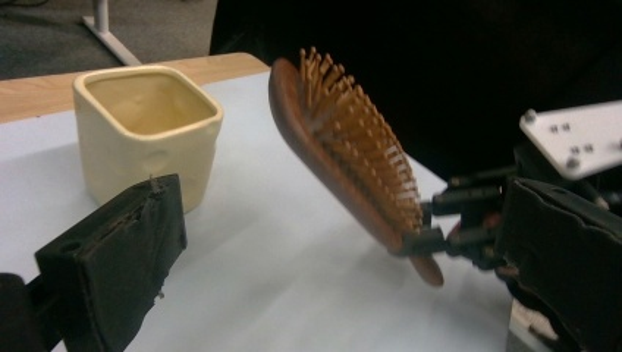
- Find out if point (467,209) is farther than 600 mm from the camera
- no
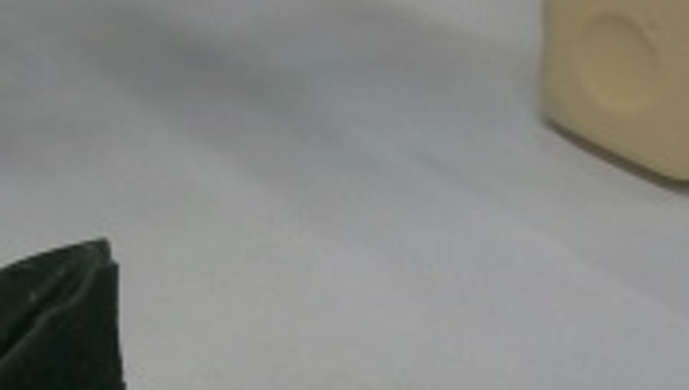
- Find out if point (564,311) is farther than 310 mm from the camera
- no
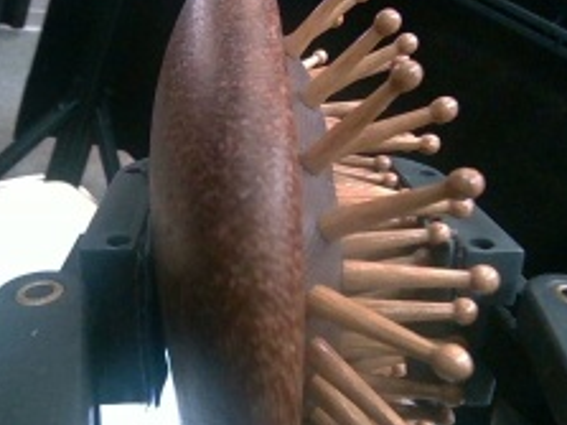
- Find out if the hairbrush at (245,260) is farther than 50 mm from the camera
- yes
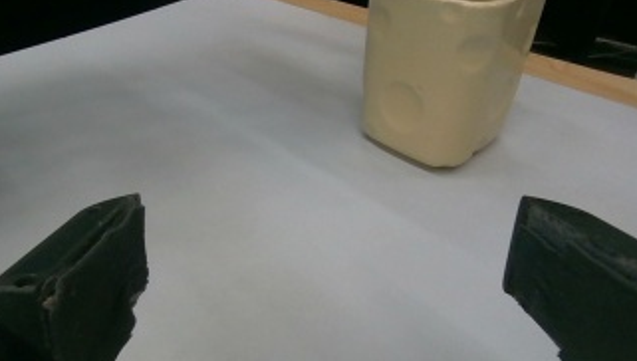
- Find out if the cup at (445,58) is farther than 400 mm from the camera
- no
